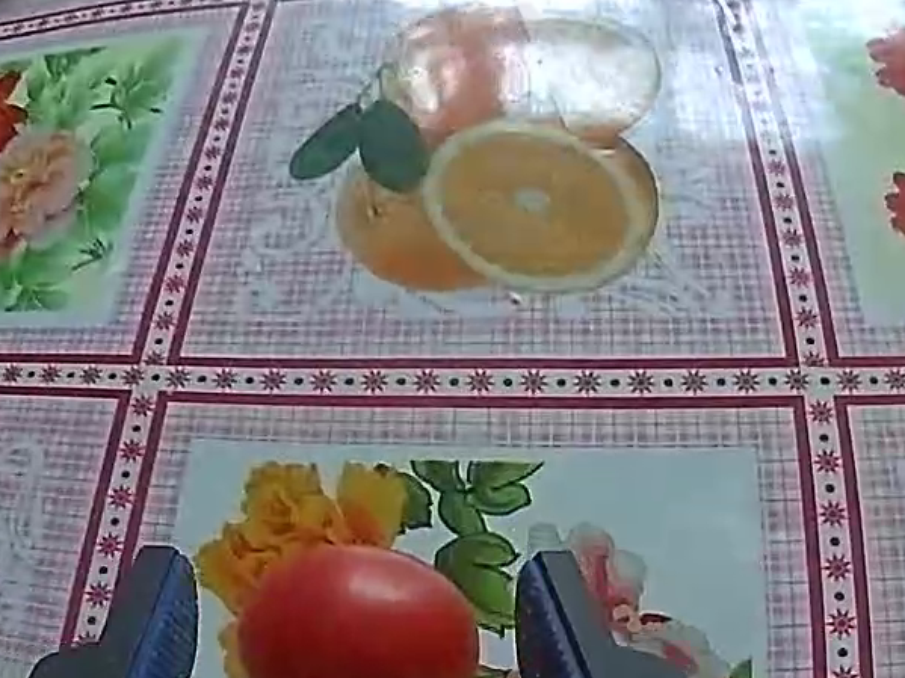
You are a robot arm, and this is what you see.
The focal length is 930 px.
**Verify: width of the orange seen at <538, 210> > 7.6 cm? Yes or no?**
No.

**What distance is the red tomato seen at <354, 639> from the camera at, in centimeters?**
Approximately 11.6 cm.

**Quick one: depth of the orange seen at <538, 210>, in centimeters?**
Approximately 18.2 cm.

